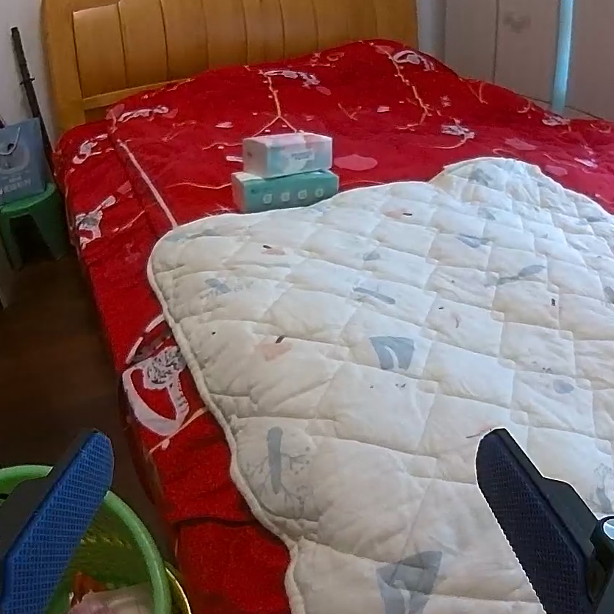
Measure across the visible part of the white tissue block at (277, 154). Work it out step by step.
Real size ≈ 14.1 cm
Edge pixels: (243, 158), (332, 150)
Size in pixels = √((332 − 243)² + (158 − 150)²) = 89 px
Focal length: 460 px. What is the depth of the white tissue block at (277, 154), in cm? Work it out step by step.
Depth = focal length × real size ÷ size in pixels = 460 × 14.1 ÷ 89 = 72.9 cm
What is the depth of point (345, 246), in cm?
55.1
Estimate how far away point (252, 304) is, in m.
0.442
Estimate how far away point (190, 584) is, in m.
0.323
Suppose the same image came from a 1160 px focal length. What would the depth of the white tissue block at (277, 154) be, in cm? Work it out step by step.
Depth = focal length × real size ÷ size in pixels = 1160 × 14.1 ÷ 89 = 183.8 cm
